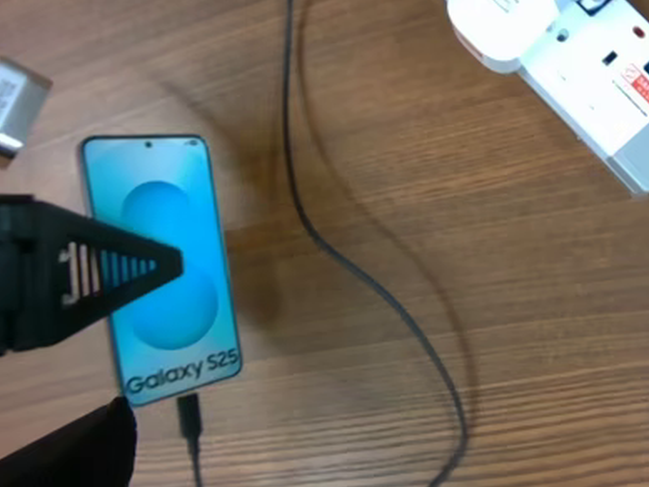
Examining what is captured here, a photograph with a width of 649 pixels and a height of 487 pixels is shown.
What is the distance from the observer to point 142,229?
1.019ft

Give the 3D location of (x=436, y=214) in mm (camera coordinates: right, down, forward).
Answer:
(70, -18, 330)

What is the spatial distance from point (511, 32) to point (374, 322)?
0.189 meters

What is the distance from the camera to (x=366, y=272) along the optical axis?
13.64 inches

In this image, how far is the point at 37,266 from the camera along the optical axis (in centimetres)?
25.7

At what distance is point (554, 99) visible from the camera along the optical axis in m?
0.283

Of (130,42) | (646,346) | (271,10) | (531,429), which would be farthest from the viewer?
(130,42)

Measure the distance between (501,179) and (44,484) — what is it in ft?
0.945

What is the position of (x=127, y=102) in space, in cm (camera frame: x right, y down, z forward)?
(-13.6, -9.9, 39.8)

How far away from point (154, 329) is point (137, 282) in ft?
0.103

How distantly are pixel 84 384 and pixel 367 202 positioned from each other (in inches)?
9.86

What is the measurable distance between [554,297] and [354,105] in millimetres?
172

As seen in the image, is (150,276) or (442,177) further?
(442,177)

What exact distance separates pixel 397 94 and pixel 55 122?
0.832ft

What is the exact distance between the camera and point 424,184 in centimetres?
33.2

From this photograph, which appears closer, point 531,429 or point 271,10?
point 531,429

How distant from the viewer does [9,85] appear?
25.7cm

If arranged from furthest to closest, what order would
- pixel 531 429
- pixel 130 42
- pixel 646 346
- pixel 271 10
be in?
pixel 130 42, pixel 271 10, pixel 531 429, pixel 646 346

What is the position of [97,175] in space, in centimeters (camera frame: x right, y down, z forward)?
(-11.8, -3.6, 30.0)

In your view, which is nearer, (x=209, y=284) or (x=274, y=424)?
(x=209, y=284)

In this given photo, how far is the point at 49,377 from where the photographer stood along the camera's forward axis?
1.410ft

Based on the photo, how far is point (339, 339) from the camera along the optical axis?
35.4 cm

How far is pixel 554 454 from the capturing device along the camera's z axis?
0.313 m
